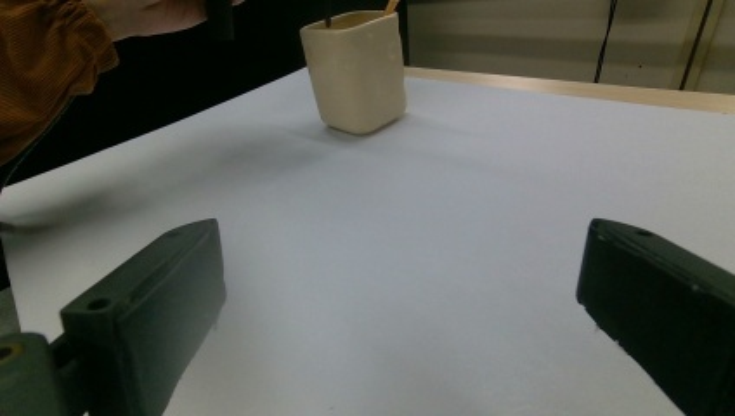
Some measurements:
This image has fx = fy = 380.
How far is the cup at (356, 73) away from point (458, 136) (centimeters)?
11.7cm
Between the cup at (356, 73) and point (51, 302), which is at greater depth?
The cup at (356, 73)
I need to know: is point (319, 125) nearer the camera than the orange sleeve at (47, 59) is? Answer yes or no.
No
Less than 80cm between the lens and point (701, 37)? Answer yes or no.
No
